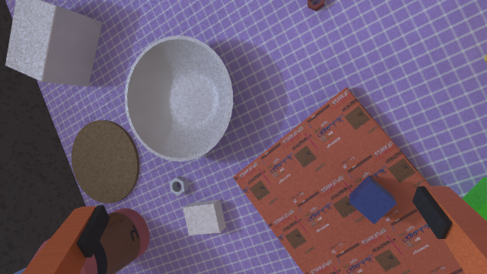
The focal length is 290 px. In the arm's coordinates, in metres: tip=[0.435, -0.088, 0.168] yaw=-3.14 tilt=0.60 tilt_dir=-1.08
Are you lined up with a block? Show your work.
Block: at (371, 199)
Going straight down, the gripper lands at: (313, 146)
Gap right in the picture ~ 0.041 m
Gap up in the picture ~ -0.037 m
Picture right, in the arm's axes = (cos(yaw), sin(yaw)) = (cos(-3.14), sin(-3.14)) = (-1.000, -0.002)
Picture up, in the arm's axes = (-sin(yaw), cos(yaw)) = (0.002, -1.000)
Move = gap right * picture right + gap up * picture up = 0.041 * (-1.000, -0.002) + (-0.037) * (0.002, -1.000) = (-0.041, 0.037) m
Goal = tip + move = (0.435, -0.088) + (-0.041, 0.037) = (0.394, -0.051) m
Length of the move = sqrt((-0.041)**2 + 0.037**2) = 0.055 m
Lined up (within 0.02 m)? 0.055 >= 0.02, so no
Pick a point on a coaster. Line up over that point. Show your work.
Coaster: at (105, 161)
Going straight down, the gripper lands at: (313, 146)
Gap right in the picture ~ -0.227 m
Gap up in the picture ~ -0.011 m
Picture right, in the arm's axes = (cos(yaw), sin(yaw)) = (cos(-3.14), sin(-3.14)) = (-1.000, -0.002)
Picture up, in the arm's axes = (-sin(yaw), cos(yaw)) = (0.002, -1.000)
Move = gap right * picture right + gap up * picture up = -0.227 * (-1.000, -0.002) + (-0.011) * (0.002, -1.000) = (0.227, 0.011) m
Goal = tip + move = (0.435, -0.088) + (0.227, 0.011) = (0.662, -0.077) m
Length of the move = sqrt(0.227**2 + 0.011**2) = 0.227 m
Lined up before moving (within 0.02 m)? 0.227 >= 0.02, so no
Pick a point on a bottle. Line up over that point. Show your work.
Bottle: at (116, 243)
Going straight down, the gripper lands at: (313, 146)
Gap right in the picture ~ -0.181 m
Gap up in the picture ~ -0.083 m
Picture right, in the arm's axes = (cos(yaw), sin(yaw)) = (cos(-3.14), sin(-3.14)) = (-1.000, -0.002)
Picture up, in the arm's axes = (-sin(yaw), cos(yaw)) = (0.002, -1.000)
Move = gap right * picture right + gap up * picture up = -0.181 * (-1.000, -0.002) + (-0.083) * (0.002, -1.000) = (0.181, 0.083) m
Goal = tip + move = (0.435, -0.088) + (0.181, 0.083) = (0.616, -0.005) m
Length of the move = sqrt(0.181**2 + 0.083**2) = 0.199 m
Lined up before moving (within 0.02 m)? 0.199 >= 0.02, so no
